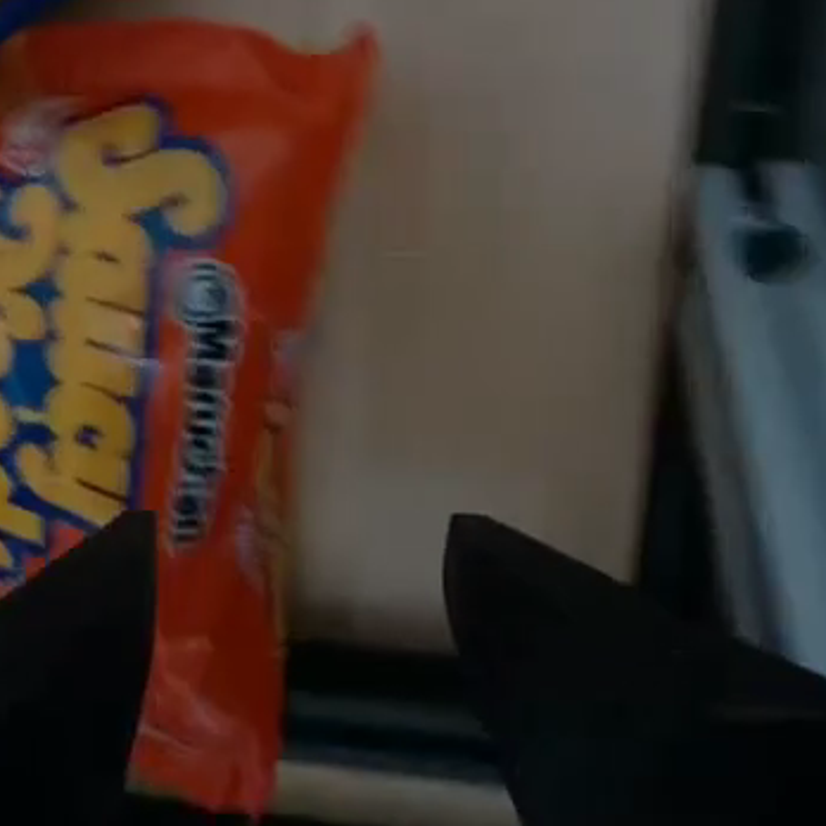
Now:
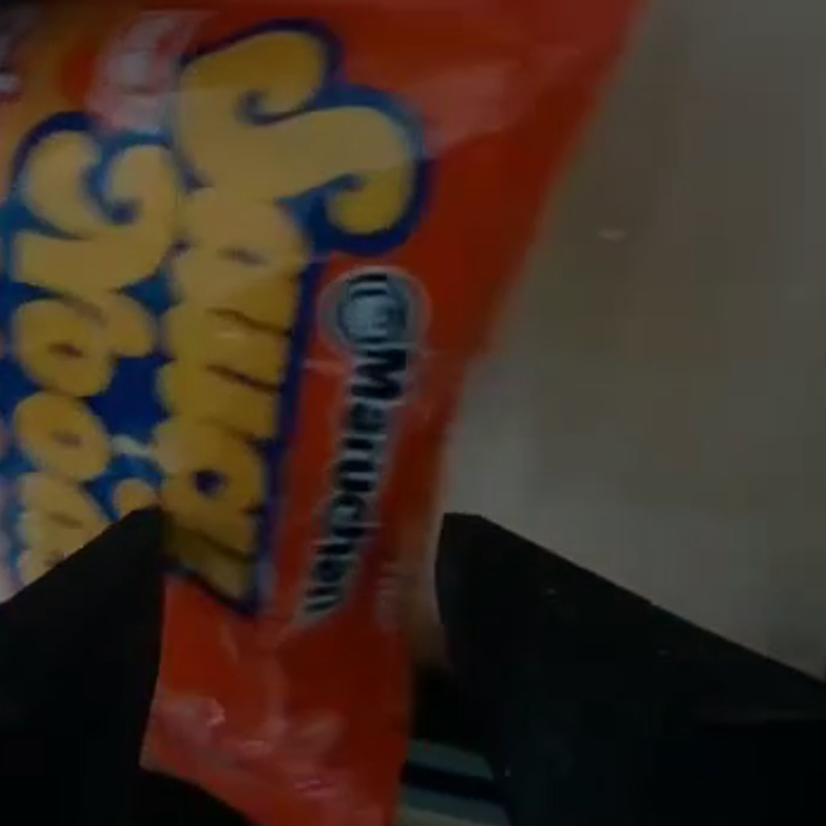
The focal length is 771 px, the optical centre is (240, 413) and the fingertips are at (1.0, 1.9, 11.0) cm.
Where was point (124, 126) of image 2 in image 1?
[19, 173]
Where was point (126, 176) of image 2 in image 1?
[21, 207]
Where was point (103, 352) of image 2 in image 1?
[5, 339]
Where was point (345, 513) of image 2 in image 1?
[196, 454]
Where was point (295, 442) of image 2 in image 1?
[153, 397]
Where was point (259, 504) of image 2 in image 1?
[128, 450]
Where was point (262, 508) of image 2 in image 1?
[130, 453]
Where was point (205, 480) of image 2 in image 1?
[85, 433]
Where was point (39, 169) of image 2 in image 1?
out of view
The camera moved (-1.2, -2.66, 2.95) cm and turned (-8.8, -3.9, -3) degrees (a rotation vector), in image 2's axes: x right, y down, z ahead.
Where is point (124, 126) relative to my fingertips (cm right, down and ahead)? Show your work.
Same point in image 1: (19, 173)
Lens distortion: small
With the camera's turn undone = (19, 173) rotated by (8.8, 3.9, 3) degrees = (79, 30)
Shift in y = 30 − 126 = -96 px
Pixels from centre = 30 − 413 = -383 px
Depth = (focal length × move down − pixels from centre × move ahead) / shift = (771 × (-2.66) − (-383) × 2.95) / (-96) = (-2050.86 − (-1129.85)) / (-96) = -921.01 / (-96) = 9.6 cm
Right of the camera = (x − centre x) × depth / focal length = (124 − 240) × 9.6 / 771 = -1.4 cm
Down from the camera = (y − centre y) × depth / focal length = (126 − 413) × 9.6 / 771 = -3.6 cm
From the fingertips = (right, down, depth) − fingertips = (-1.4, -3.6, 9.6) − (1.0, 1.9, 11.0) = (-2.4, -5.5, -1.4) cm
Is that point where the fingertips would close? no
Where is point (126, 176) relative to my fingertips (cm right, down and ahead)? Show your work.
Same point in image 1: (21, 207)
Lens distortion: small
With the camera's turn undone = (21, 207) rotated by (8.8, 3.9, 3) degrees = (81, 68)
Shift in y = 68 − 176 = -108 px
Pixels from centre = 68 − 413 = -345 px
Depth = (focal length × move down − pixels from centre × move ahead) / shift = (771 × (-2.66) − (-345) × 2.95) / (-108) = (-2050.86 − (-1017.75)) / (-108) = -1033.11 / (-108) = 9.6 cm
Right of the camera = (x − centre x) × depth / focal length = (126 − 240) × 9.6 / 771 = -1.4 cm
Down from the camera = (y − centre y) × depth / focal length = (176 − 413) × 9.6 / 771 = -3.0 cm
From the fingertips = (right, down, depth) − fingertips = (-1.4, -3.0, 9.6) − (1.0, 1.9, 11.0) = (-2.4, -4.9, -1.4) cm
Is that point where the fingertips would close? no
